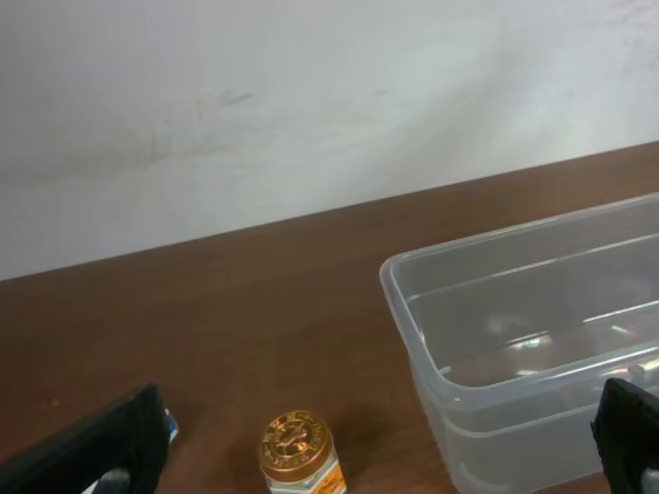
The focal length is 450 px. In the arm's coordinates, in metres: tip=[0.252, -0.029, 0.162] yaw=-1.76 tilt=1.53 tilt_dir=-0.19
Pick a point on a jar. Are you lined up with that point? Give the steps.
Jar: at (299, 467)
Spot straight below the gripper: below the image
Gap right in the image: about -0.060 m
Gap up in the image: about 0.077 m
Image right, in the arm's axes = (cos(yaw), sin(yaw)) = (cos(-1.76), sin(-1.76)) = (-0.188, -0.982)
Image up, in the arm's axes = (-sin(yaw), cos(yaw)) = (0.982, -0.188)
Move = gap right * image right + gap up * image up = -0.060 * (-0.188, -0.982) + 0.077 * (0.982, -0.188) = (0.087, 0.044) m
Target = tip + move = (0.252, -0.029) + (0.087, 0.044) = (0.339, 0.015) m
Distance to move = sqrt(0.087^2 + 0.044^2) = 0.097 m
Lined up (within 0.02 m)? 0.097 >= 0.02, so no
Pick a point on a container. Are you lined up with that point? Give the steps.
Container: at (654, 290)
Spot straight below the gripper: below the image
Gap right in the image: about 0.199 m
Gap up in the image: about 0.230 m
Image right, in the arm's axes = (cos(yaw), sin(yaw)) = (cos(-1.76), sin(-1.76)) = (-0.188, -0.982)
Image up, in the arm's axes = (-sin(yaw), cos(yaw)) = (0.982, -0.188)
Move = gap right * image right + gap up * image up = 0.199 * (-0.188, -0.982) + 0.230 * (0.982, -0.188) = (0.188, -0.239) m
Target = tip + move = (0.252, -0.029) + (0.188, -0.239) = (0.440, -0.268) m
Distance to move = sqrt(0.188^2 + (-0.239)^2) = 0.304 m
Lined up (within 0.02 m)? 0.304 >= 0.02, so no
